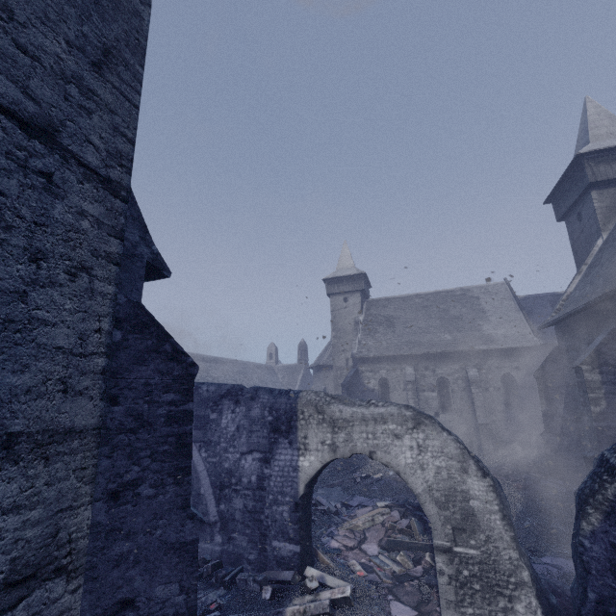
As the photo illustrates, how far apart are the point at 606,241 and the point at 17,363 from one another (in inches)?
788

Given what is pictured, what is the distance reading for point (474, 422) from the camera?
71.8 ft

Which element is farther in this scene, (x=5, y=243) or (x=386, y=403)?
(x=386, y=403)

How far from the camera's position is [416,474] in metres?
6.27

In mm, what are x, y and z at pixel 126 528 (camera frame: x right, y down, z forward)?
(-2994, 3645, 5082)

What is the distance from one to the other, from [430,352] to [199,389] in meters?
19.1

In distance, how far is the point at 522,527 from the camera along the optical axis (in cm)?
924

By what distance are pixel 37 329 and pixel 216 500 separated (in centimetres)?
747

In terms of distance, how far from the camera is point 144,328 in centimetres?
592

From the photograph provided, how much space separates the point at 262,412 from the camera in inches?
320

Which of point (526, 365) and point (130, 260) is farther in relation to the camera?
point (526, 365)

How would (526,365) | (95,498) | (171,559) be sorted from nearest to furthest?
1. (95,498)
2. (171,559)
3. (526,365)

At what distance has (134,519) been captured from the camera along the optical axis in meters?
5.17

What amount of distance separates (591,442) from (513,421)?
12395 millimetres

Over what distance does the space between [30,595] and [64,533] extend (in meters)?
0.36

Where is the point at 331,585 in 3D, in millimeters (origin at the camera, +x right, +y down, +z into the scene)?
(508, 5976, 6629)

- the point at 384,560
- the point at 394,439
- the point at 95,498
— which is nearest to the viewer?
the point at 95,498

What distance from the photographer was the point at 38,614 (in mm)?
2203

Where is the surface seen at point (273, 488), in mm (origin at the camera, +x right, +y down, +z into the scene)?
(-832, 4397, 7504)

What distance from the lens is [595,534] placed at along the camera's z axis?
14.0 ft

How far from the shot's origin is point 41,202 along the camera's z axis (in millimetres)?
2535

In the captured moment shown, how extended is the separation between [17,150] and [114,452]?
4.78 m

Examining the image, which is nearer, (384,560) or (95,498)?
(95,498)
